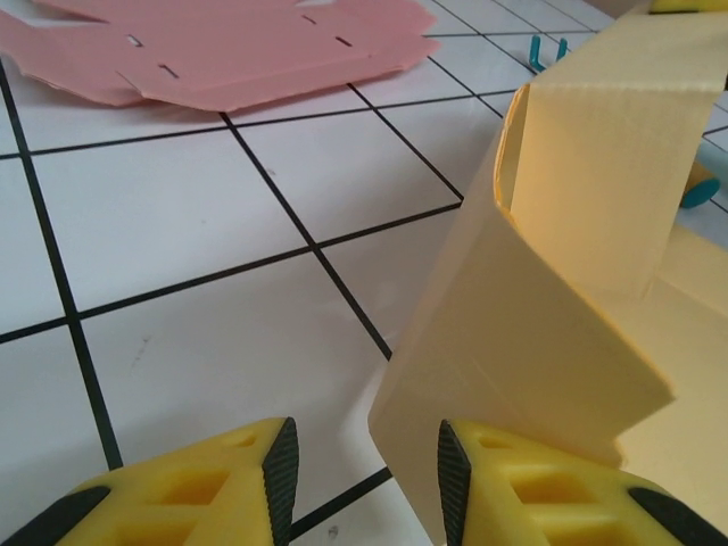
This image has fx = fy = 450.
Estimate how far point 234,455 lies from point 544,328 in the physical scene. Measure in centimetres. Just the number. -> 6
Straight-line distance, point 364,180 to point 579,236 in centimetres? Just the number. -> 15
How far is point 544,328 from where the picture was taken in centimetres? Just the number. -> 8
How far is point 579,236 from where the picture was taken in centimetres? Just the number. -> 12
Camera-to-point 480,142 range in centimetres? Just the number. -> 31
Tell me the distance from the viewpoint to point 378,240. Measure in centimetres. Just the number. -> 22
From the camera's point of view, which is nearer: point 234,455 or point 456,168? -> point 234,455
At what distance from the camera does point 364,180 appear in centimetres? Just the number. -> 25
